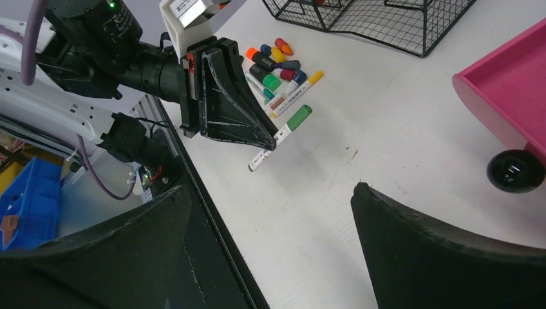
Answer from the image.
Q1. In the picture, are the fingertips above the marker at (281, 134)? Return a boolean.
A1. False.

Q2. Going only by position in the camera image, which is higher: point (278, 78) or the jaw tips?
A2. Point (278, 78) is higher in the camera image.

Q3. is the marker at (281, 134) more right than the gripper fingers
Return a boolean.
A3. true

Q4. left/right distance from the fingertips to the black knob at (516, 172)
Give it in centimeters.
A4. The sideways correction needed to align the end effector with the black knob at (516, 172) is 16.1 cm right.

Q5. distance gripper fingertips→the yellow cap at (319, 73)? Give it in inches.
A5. From the fingertips, the distance to the yellow cap at (319, 73) comes to 16.0 in.

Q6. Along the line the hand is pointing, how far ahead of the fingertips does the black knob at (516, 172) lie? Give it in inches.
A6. Counting only the direction the gripper points, the black knob at (516, 172) is ahead of the jaw tips by 1.0 in.

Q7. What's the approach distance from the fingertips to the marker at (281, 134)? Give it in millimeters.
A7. The remaining forward travel before the fingers are even with the marker at (281, 134) is 136 mm.

